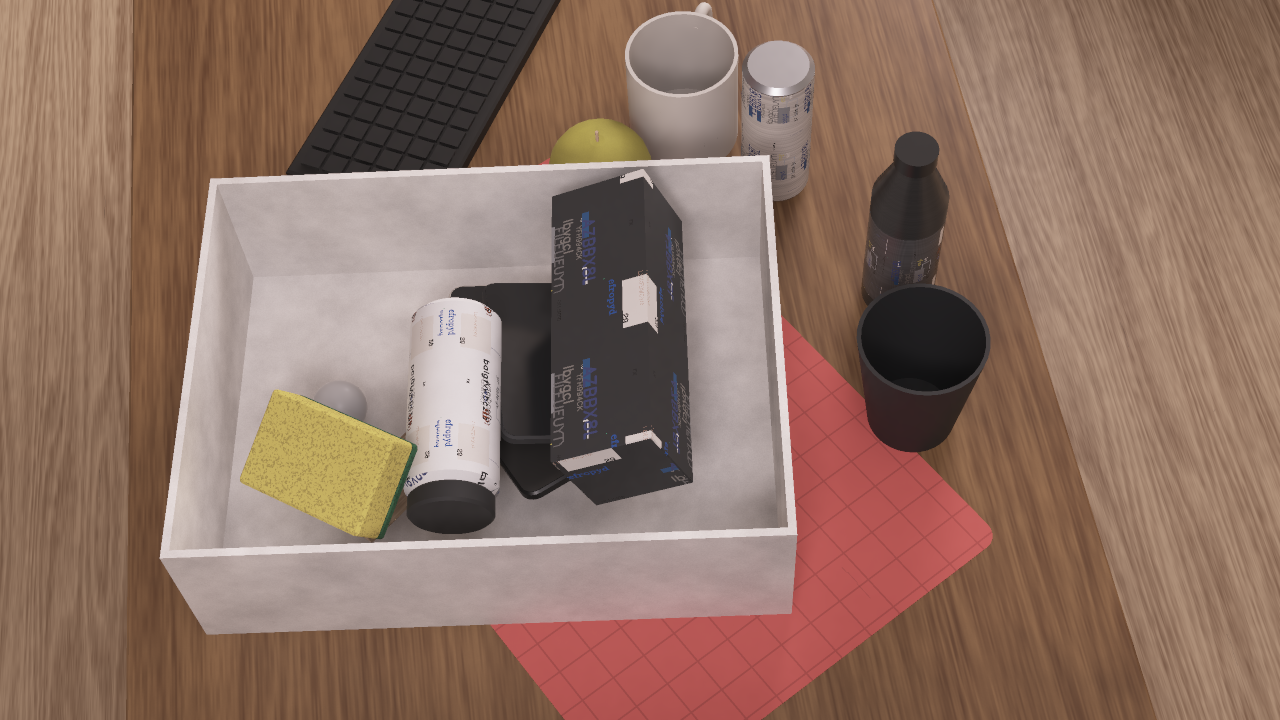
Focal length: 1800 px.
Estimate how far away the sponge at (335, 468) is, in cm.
123.5
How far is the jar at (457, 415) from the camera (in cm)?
120.0
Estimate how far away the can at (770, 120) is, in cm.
133.7
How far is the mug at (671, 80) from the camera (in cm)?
135.8
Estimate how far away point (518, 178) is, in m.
1.289
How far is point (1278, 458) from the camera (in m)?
2.002
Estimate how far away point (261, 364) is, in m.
1.344
